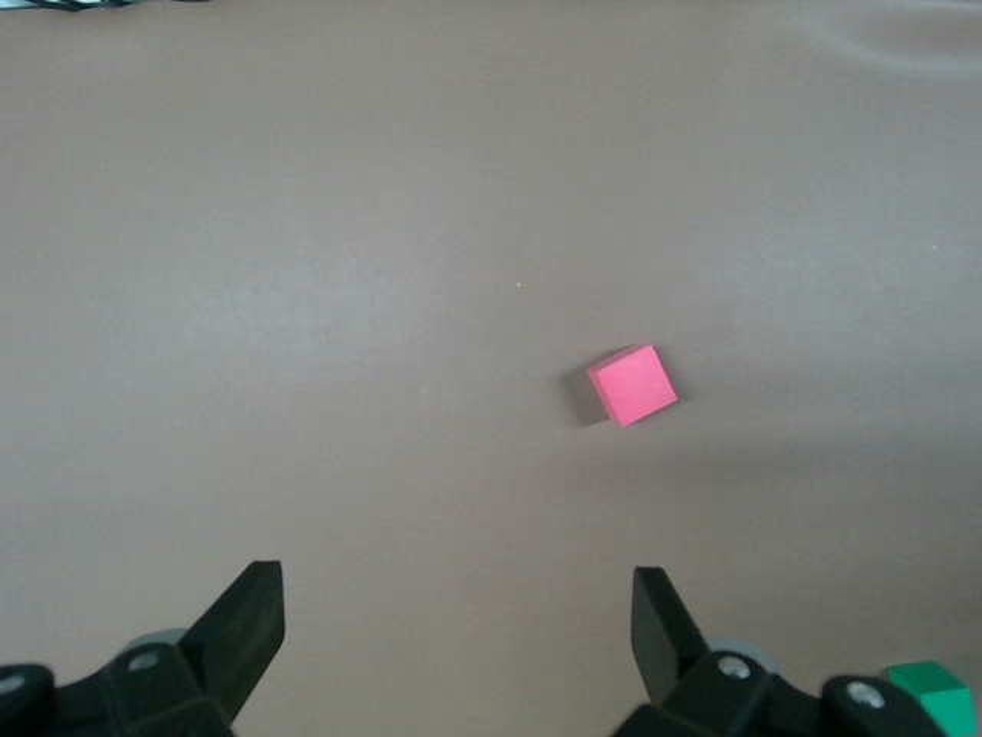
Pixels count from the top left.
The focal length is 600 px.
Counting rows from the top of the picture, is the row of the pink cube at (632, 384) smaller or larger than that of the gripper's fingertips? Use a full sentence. The row number is smaller for the pink cube at (632, 384).
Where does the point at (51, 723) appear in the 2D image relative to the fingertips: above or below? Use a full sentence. In the 2D image, the point at (51, 723) is below the fingertips.
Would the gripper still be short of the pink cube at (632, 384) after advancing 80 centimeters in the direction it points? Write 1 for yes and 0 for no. 0
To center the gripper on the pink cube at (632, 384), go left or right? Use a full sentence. Relative to my fingers, the pink cube at (632, 384) is on my right.
